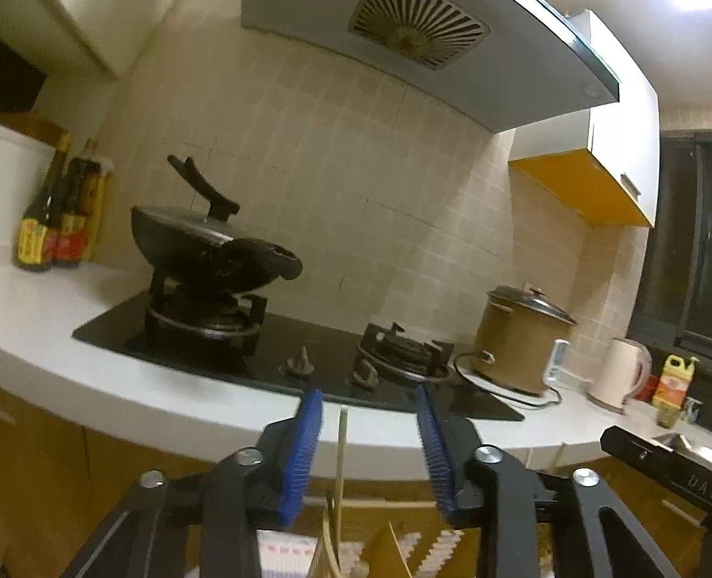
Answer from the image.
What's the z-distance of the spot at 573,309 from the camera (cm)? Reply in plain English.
The spot at 573,309 sits 117.5cm from the camera.
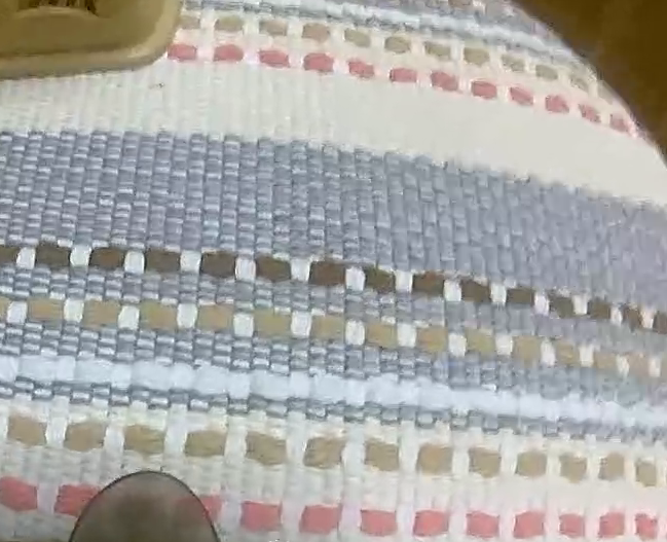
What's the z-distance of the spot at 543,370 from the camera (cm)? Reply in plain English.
The spot at 543,370 sits 15.5cm from the camera.
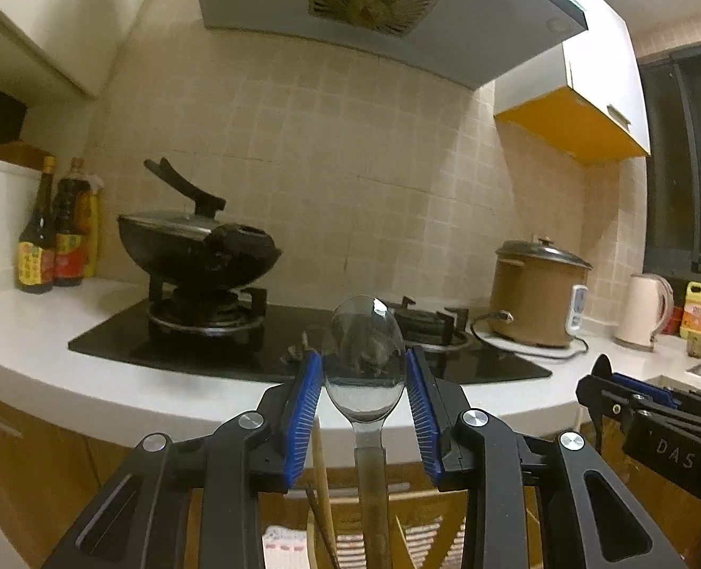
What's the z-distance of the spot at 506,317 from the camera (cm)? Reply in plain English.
The spot at 506,317 sits 71.8cm from the camera.
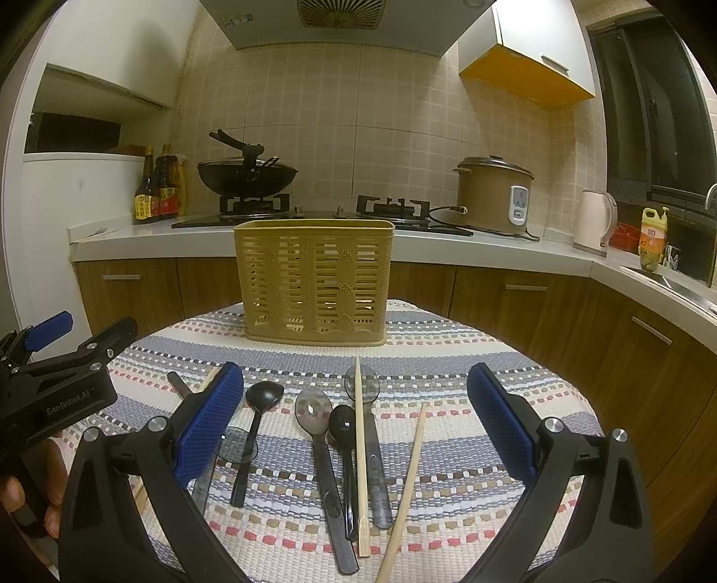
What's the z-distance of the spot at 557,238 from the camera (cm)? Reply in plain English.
The spot at 557,238 sits 103.6cm from the camera.
